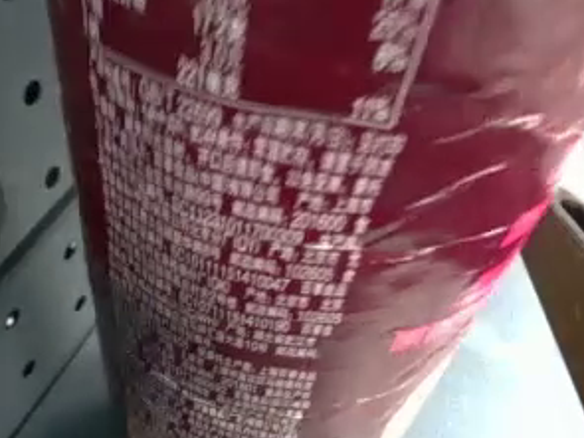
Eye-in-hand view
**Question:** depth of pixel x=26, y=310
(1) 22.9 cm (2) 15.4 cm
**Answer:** (2)

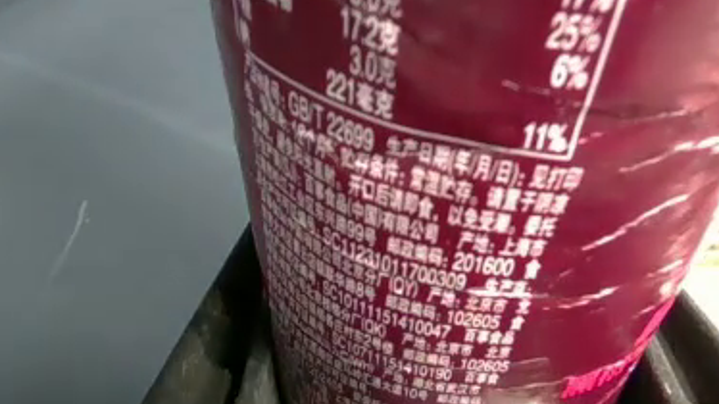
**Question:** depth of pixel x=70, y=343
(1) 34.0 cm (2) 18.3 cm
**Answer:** (2)

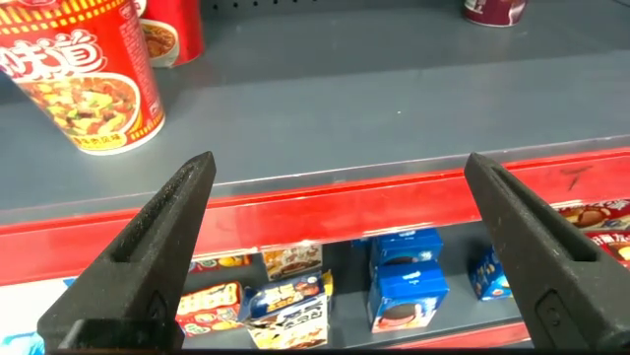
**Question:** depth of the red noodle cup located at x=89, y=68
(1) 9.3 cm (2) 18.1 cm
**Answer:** (2)

